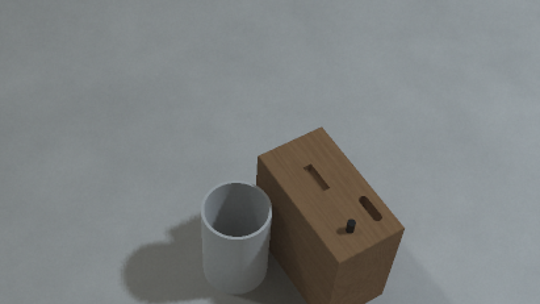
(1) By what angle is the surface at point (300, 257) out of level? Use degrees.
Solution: 90
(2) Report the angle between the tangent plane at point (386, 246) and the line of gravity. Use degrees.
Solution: 0
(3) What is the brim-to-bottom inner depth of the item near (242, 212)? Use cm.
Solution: 6.2
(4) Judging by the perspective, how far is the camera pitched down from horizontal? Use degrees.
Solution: 52
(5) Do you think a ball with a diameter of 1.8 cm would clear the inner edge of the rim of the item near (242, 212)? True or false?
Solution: true
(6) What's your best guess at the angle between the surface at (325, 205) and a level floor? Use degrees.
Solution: 0
